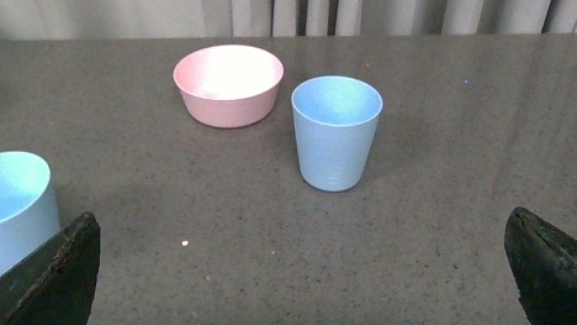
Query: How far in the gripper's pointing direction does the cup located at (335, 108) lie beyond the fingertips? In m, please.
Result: 0.321
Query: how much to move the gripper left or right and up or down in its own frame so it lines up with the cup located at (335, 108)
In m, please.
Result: right: 0.061; down: 0.154
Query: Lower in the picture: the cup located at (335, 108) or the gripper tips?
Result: the gripper tips
